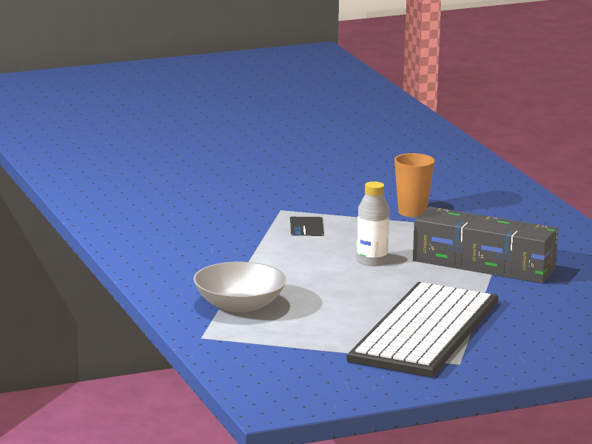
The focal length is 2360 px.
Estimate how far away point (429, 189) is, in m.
3.929
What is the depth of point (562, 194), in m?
6.068
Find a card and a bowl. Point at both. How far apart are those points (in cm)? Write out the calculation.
Card: pixel (306, 226), depth ≈ 387.8 cm
Bowl: pixel (240, 285), depth ≈ 360.7 cm
Offset across the image ≈ 13.6 cm
Depth offset = 387.8 - 360.7 = 27.1 cm
Straight-line distance = sqrt(offset across the image^2 + depth offset^2) = sqrt(13.6^2 + 27.1^2) = 30.3 cm
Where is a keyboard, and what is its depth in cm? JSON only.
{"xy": [422, 329], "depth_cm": 344.8}
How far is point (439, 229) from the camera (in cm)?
370.9
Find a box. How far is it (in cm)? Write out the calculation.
Location: (485, 244)
Edge pixels: (414, 233), (555, 256)
Size in pixels = sqrt((555 - 414)^2 + (256 - 233)^2) = 143 px
True size ≈ 22.5 cm
Distance = focal length * true size / size in pixels = 2360 * 22.5 / 143 = 371.3 cm
